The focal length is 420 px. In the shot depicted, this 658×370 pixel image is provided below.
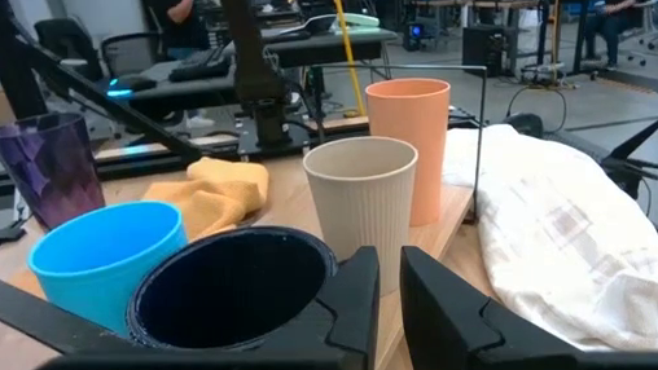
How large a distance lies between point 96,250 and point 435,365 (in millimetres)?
274

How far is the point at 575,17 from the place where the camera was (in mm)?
3893

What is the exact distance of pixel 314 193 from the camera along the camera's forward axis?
0.959 ft

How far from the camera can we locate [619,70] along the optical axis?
13.288 feet

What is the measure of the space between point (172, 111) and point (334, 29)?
1.602 ft

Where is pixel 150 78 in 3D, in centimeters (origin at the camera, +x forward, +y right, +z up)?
(120.3, -49.7, 30.0)

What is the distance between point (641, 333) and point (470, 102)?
3.33m

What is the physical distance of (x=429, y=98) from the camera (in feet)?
1.14

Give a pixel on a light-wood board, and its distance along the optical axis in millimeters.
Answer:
[430,237], 401 millimeters

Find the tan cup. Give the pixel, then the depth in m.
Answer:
[360,207], 0.276 m

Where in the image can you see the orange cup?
[412, 137]

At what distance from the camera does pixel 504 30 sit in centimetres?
391.5

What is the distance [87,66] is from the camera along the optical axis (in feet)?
11.02

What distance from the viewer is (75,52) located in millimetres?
3432

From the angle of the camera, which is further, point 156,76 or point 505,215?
point 156,76

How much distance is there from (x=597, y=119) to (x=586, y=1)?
1264 millimetres

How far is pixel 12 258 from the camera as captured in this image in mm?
536

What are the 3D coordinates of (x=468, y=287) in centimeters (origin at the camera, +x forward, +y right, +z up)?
(7.9, 2.7, -2.0)

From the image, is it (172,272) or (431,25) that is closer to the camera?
(172,272)

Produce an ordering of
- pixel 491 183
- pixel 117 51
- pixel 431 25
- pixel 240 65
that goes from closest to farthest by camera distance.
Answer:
pixel 491 183 < pixel 240 65 < pixel 117 51 < pixel 431 25
